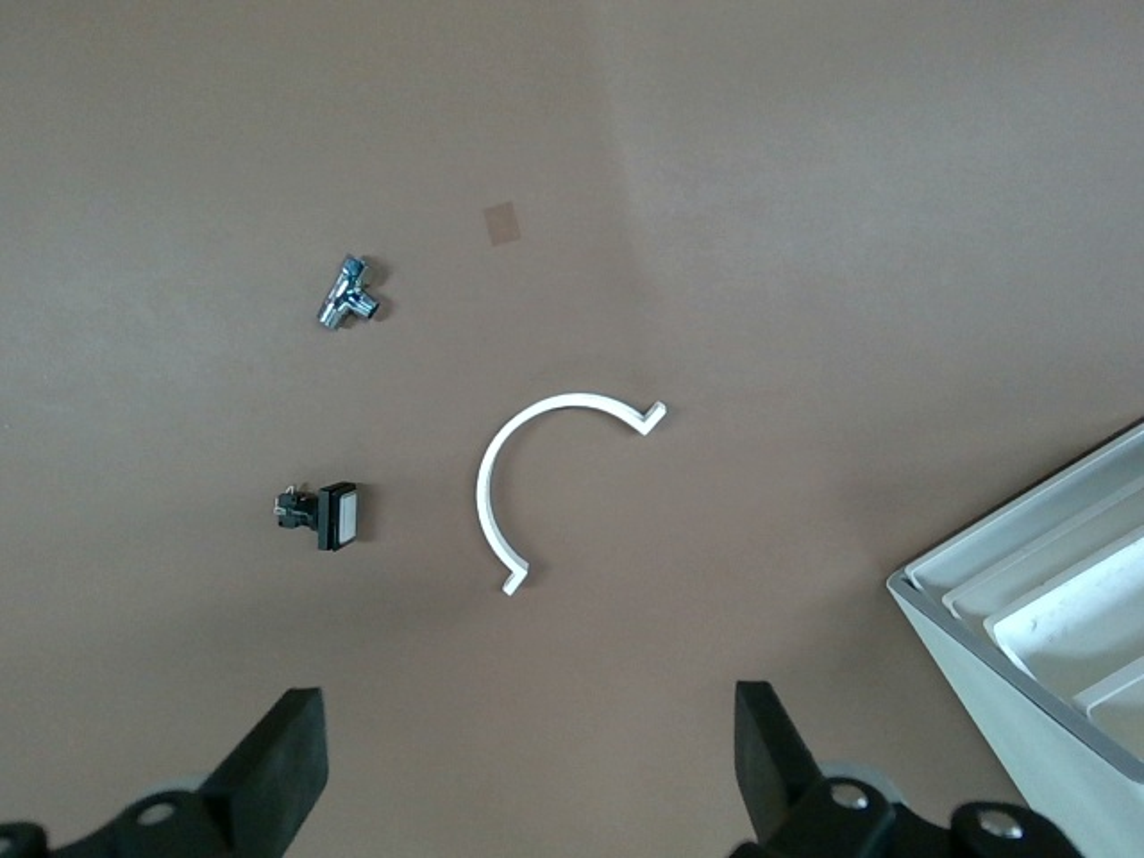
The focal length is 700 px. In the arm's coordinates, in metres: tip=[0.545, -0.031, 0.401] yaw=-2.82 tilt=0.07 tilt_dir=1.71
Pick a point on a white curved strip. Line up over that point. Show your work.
White curved strip: at (569, 401)
Where the gripper would land: (571, 434)
Offset right in the picture ≈ -0.001 m
Offset up in the picture ≈ 0.028 m
Picture right, in the arm's axes = (cos(yaw), sin(yaw)) = (cos(-2.82), sin(-2.82)) = (-0.949, -0.316)
Picture up, in the arm's axes = (-sin(yaw), cos(yaw)) = (0.316, -0.949)
Move = offset right × picture right + offset up × picture up = -0.001 × (-0.949, -0.316) + 0.028 × (0.316, -0.949) = (0.010, -0.026) m
New position = tip + move = (0.545, -0.031) + (0.010, -0.026) = (0.555, -0.057) m
Length of the move = √(0.010² + (-0.026)²) = 0.028 m
Lined up before moving (within 0.02 m)? 0.028 ≥ 0.02, so no
